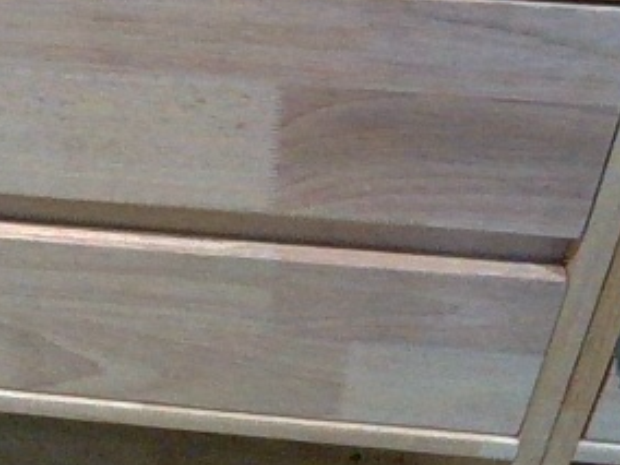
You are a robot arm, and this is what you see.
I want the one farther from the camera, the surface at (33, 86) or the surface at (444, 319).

the surface at (444, 319)

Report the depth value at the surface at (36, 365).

about 54.7 centimeters

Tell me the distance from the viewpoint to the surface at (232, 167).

about 45.4 centimeters

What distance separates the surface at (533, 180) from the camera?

about 46.1 centimeters

